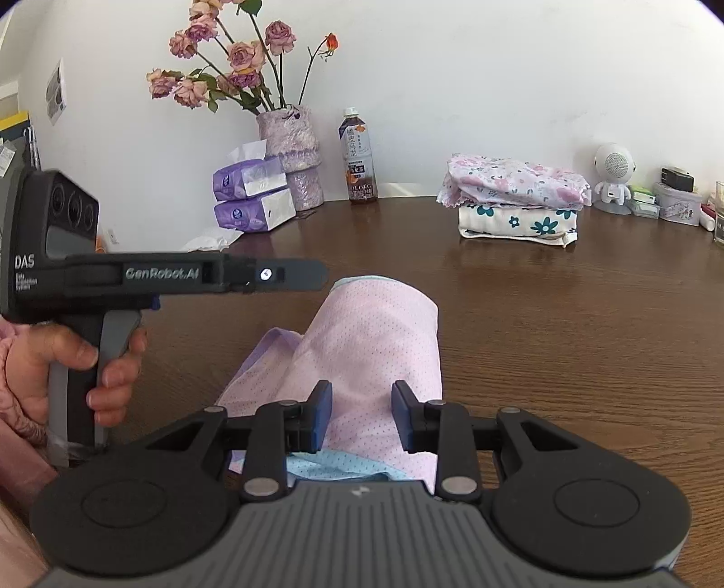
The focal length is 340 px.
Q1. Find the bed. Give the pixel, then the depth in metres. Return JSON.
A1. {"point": null, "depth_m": null}

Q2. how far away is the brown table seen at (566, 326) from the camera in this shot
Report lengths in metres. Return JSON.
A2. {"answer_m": 0.251}

